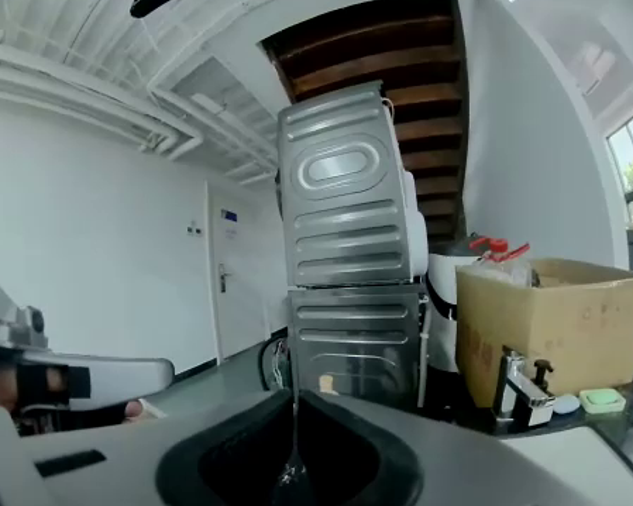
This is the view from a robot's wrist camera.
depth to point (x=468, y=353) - 64.9 centimeters
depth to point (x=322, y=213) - 82.4 centimeters
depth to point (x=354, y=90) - 81.5 centimeters
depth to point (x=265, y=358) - 180.8 centimeters
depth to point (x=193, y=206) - 207.3 centimeters
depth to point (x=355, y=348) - 73.8 centimeters
